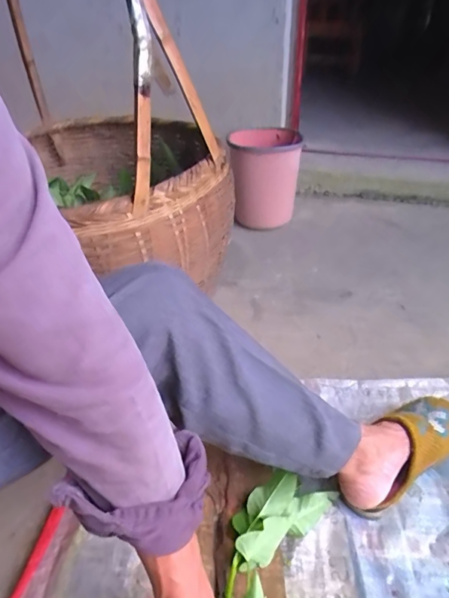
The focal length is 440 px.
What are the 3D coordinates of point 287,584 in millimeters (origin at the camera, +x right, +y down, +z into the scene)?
(79, 359, 561)

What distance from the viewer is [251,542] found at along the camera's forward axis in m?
0.55

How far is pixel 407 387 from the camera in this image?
825 millimetres

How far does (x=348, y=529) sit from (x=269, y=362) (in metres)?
0.29

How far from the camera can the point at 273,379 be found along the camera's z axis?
514mm

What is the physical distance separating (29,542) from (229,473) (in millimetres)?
294

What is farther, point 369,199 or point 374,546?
point 369,199

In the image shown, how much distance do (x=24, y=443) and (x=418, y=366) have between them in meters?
0.74

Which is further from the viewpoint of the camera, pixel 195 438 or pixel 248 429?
pixel 248 429

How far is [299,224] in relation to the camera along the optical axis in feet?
4.90

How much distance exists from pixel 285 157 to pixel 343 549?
1.03 meters

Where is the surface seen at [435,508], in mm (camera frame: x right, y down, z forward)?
(305, 303, 643)

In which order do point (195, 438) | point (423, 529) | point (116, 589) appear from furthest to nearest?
point (423, 529)
point (116, 589)
point (195, 438)

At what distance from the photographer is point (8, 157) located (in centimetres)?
25.8

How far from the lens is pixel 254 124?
4.894ft

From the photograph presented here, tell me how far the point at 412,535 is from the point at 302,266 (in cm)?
76.9

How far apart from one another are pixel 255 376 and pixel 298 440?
0.383 feet

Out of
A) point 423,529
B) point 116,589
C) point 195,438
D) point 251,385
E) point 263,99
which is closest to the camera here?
point 195,438

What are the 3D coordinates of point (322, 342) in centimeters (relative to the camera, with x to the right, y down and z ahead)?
(21.5, 9.6, 98.1)

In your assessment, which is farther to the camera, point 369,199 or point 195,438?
point 369,199

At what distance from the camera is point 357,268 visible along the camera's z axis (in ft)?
4.06

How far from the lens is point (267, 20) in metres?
1.34

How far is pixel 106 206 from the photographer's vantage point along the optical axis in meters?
0.60
